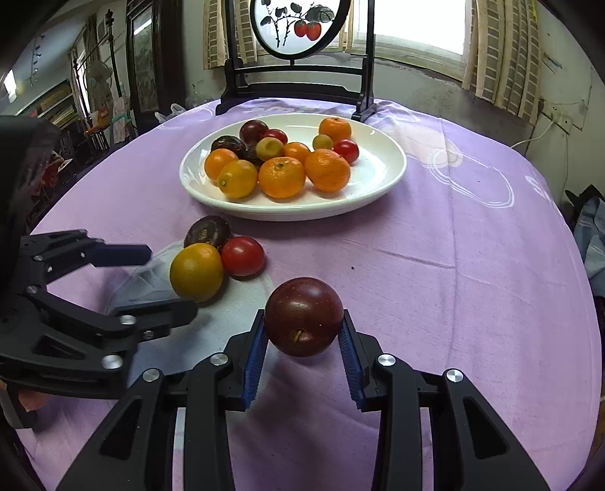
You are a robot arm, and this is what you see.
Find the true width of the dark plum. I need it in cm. 3.5
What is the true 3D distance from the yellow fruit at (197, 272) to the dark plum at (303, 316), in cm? 7.8
